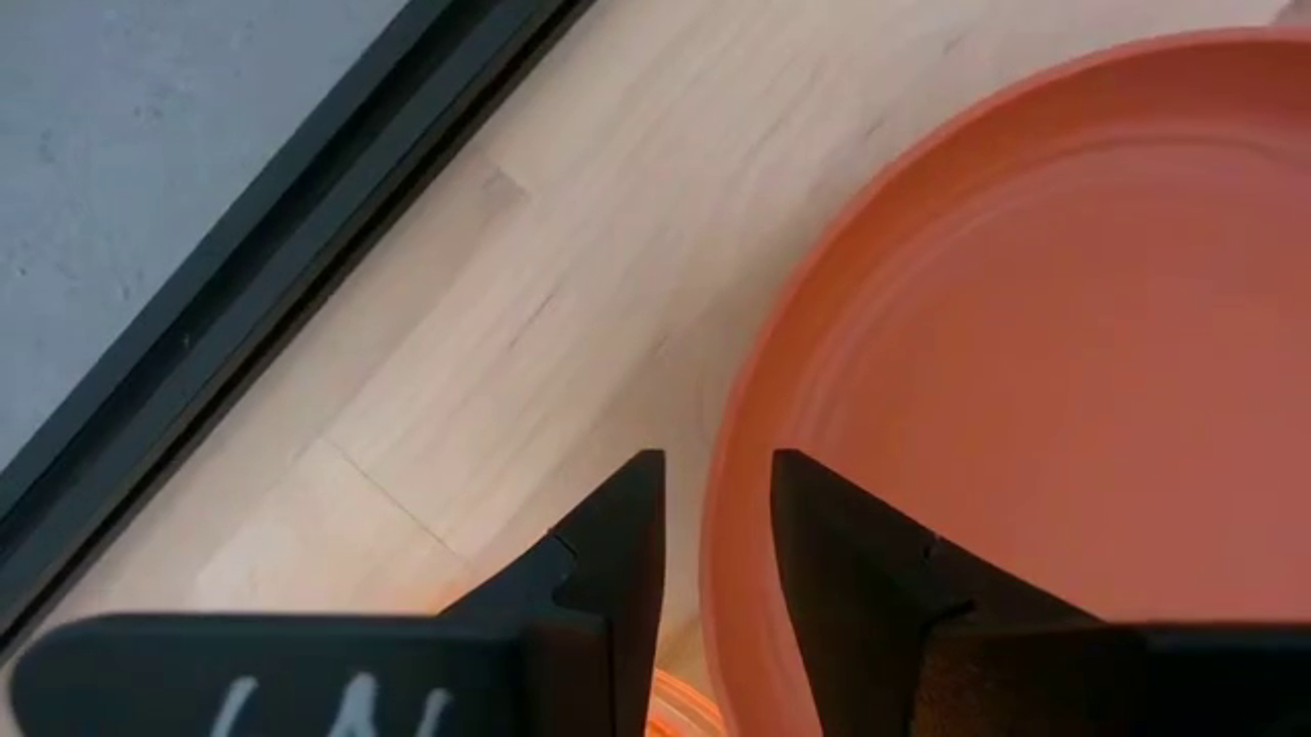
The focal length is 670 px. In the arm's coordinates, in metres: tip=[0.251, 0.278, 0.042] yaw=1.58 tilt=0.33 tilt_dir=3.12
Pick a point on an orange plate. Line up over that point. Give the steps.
Orange plate: at (1031, 359)
Spot straight below the gripper: (717, 481)
Offset right in the image: about 0.064 m
Offset up in the image: about 0.021 m
Image right, in the arm's axes = (cos(yaw), sin(yaw)) = (cos(1.58), sin(1.58)) = (-0.009, 1.000)
Image up, in the arm's axes = (-sin(yaw), cos(yaw)) = (-1.000, -0.009)
Move = offset right * image right + offset up * image up = 0.064 * (-0.009, 1.000) + 0.021 * (-1.000, -0.009) = (-0.022, 0.064) m
New position = tip + move = (0.251, 0.278) + (-0.022, 0.064) = (0.229, 0.342) m
Distance to move = sqrt((-0.022)^2 + 0.064^2) = 0.068 m
Already lined up (within 0.02 m)? 0.068 >= 0.02, so no
